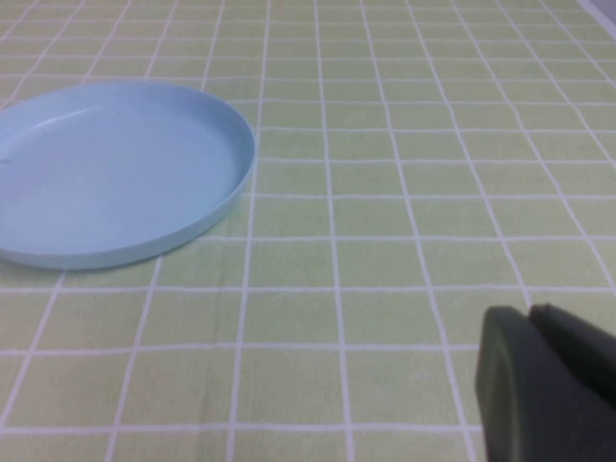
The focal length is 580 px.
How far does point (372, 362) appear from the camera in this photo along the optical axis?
28.9 centimetres

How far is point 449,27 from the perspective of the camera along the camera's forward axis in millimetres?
604

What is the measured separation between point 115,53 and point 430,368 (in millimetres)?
421

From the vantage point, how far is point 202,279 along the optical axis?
329mm

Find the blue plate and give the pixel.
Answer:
(107,173)

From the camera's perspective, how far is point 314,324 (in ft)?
1.004

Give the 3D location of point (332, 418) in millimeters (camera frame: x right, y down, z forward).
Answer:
(12, 79, 265)

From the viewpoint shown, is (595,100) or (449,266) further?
(595,100)

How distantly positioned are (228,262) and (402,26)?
1.252ft

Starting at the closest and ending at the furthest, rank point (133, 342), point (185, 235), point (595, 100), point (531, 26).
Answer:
point (133, 342)
point (185, 235)
point (595, 100)
point (531, 26)

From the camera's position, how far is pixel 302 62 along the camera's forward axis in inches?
21.16

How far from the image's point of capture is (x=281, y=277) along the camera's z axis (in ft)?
1.086

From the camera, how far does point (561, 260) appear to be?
346 mm

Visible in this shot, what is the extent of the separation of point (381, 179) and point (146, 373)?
0.207 metres

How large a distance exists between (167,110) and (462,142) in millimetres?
229

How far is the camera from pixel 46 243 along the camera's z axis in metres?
0.348

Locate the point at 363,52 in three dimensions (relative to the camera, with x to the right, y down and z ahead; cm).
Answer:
(5.4, -18.1, 55.6)

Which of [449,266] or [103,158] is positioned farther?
[103,158]
